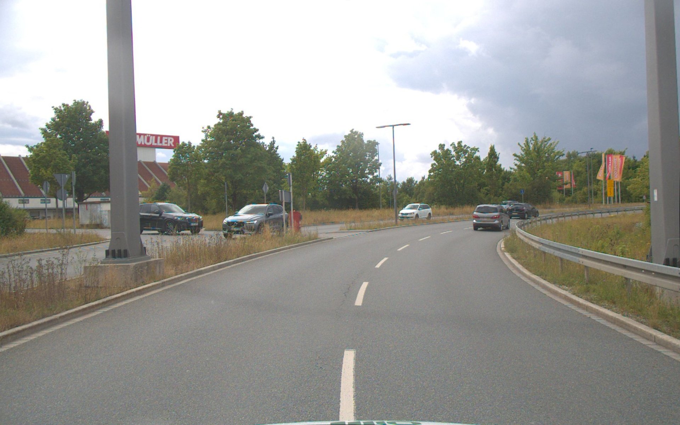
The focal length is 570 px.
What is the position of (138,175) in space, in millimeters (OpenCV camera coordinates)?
(-4393, -682, 12125)

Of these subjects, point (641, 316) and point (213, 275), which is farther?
point (213, 275)

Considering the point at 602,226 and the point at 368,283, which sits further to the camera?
the point at 602,226

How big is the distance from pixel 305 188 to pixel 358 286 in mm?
49713

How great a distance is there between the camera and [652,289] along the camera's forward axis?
8.83 m

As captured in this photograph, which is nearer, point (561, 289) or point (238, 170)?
point (561, 289)

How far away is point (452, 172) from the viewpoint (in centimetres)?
7310

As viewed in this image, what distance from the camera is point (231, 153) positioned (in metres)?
60.8

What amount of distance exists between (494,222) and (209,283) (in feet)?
86.6

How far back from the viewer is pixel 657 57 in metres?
10.7

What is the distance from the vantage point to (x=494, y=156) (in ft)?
230

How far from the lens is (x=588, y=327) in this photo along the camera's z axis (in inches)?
307

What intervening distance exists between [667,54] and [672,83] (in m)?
0.53

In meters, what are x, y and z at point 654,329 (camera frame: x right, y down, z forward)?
(3.97, 1.47, 7.34)

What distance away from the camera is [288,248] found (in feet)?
66.9

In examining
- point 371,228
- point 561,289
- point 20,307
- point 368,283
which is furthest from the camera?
point 371,228

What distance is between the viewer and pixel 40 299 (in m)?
7.94

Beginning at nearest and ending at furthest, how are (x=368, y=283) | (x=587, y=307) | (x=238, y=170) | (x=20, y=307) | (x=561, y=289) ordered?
(x=20, y=307)
(x=587, y=307)
(x=561, y=289)
(x=368, y=283)
(x=238, y=170)

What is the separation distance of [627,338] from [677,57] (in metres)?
6.06

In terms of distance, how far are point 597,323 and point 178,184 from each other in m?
52.8

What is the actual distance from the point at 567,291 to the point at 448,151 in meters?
68.0

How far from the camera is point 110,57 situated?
11.8 m

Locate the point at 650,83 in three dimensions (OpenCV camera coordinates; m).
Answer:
(5.89, -2.31, 11.05)
